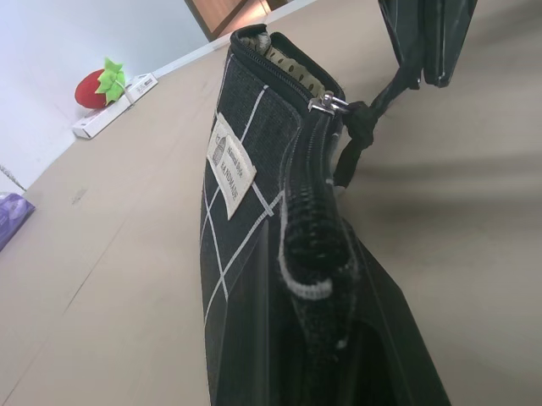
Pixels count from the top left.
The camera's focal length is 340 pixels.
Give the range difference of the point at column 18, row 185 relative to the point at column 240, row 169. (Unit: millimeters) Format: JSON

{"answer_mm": 459}

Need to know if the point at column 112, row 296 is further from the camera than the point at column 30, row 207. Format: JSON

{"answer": false}

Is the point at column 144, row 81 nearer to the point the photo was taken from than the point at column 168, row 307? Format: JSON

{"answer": false}

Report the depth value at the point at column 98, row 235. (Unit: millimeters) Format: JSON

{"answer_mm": 310}

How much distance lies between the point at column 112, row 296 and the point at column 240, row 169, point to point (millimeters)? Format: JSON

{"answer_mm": 161}

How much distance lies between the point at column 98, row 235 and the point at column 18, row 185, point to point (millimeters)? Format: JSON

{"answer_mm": 409}

